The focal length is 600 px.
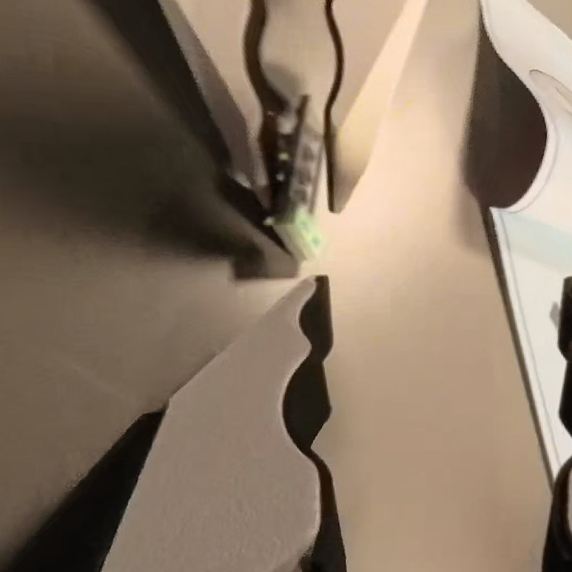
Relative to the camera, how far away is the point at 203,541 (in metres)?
0.076

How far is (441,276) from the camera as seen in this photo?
7.74 inches

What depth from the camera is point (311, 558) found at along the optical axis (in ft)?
0.231

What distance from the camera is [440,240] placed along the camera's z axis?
204 millimetres

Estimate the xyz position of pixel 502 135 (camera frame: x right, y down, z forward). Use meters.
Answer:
(0.097, -0.066, 0.251)

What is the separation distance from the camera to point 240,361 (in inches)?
4.31

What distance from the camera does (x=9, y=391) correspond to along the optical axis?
12.9 centimetres

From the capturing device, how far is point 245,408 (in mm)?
97

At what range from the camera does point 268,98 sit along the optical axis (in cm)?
16.3

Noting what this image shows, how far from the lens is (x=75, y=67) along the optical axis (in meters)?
0.168
